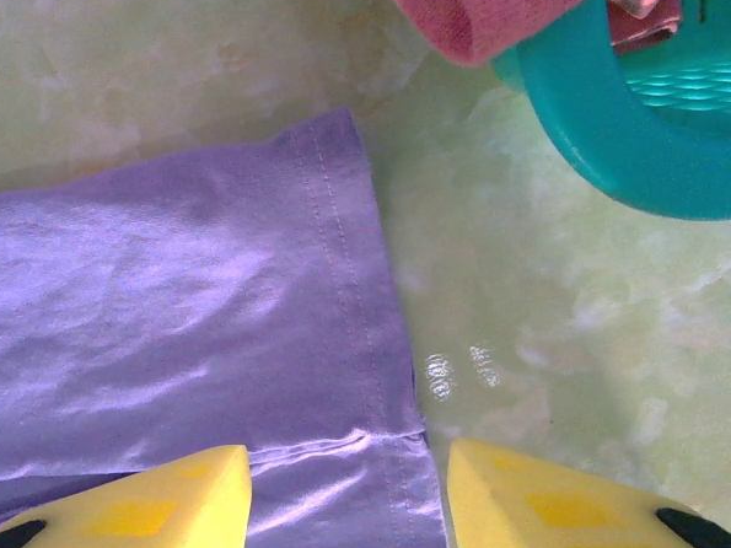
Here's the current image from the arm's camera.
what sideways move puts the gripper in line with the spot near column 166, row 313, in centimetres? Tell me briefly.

Should be 6.8 centimeters left.

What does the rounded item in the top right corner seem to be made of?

It seems to be made of teal plastic.

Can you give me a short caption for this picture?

Gripper above purple fabric beside a teal basket

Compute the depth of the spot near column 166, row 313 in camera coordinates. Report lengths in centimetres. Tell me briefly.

Depth: 18.0 centimeters.

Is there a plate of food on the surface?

No, there isn't.

